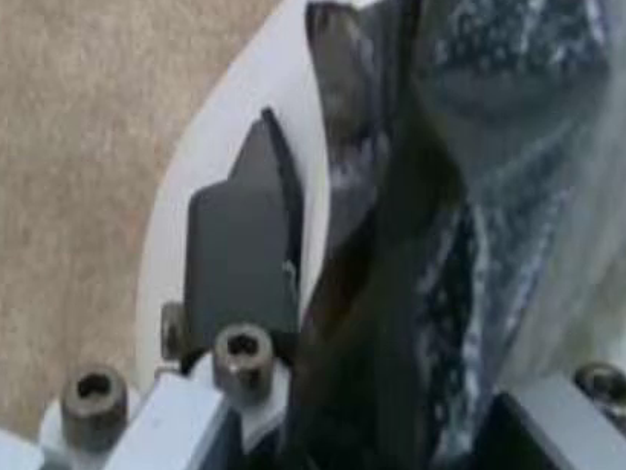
Q: distance camera the point at (109, 406)
[A] 6.3 cm
[B] 9.0 cm
[C] 4.4 cm
A: B
Q: How far does the point at (58, 185) lie from the point of view of this shot?
[A] 56.0 cm
[B] 102.0 cm
[C] 338.2 cm
[D] 185.8 cm
A: A
Q: Camera-to-point at (72, 269) range?
[A] 26.9 cm
[B] 18.7 cm
[C] 55.7 cm
[D] 38.7 cm
A: C
Q: How far does the point at (3, 376) lie from the point of view of this shot?
[A] 50.1 cm
[B] 84.7 cm
A: A
Q: How far is it from the point at (3, 376) over to the point at (72, 269)?
[A] 4.0 cm
[B] 8.3 cm
A: B
Q: depth from camera for the point at (19, 115)
[A] 105.9 cm
[B] 206.4 cm
[C] 54.3 cm
A: C
Q: Can you tell how far the point at (229, 435) is from the camera?
[A] 0.9 cm
[B] 2.0 cm
[C] 8.8 cm
[D] 4.2 cm
A: C
Q: Estimate depth: the point at (96, 99).
[A] 33.0 cm
[B] 60.1 cm
[C] 18.1 cm
[D] 9.9 cm
A: B
